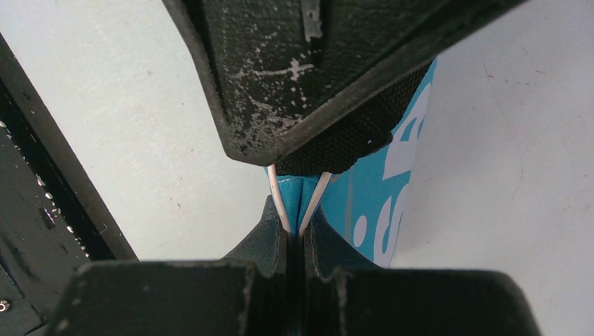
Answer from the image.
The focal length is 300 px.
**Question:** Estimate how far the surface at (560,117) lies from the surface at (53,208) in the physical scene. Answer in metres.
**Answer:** 0.520

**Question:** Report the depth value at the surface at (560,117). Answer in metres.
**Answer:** 0.335

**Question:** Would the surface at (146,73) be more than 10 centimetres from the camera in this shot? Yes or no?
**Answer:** yes

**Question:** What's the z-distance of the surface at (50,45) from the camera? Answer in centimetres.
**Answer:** 24.5

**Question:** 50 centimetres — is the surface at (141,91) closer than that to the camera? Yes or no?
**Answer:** yes

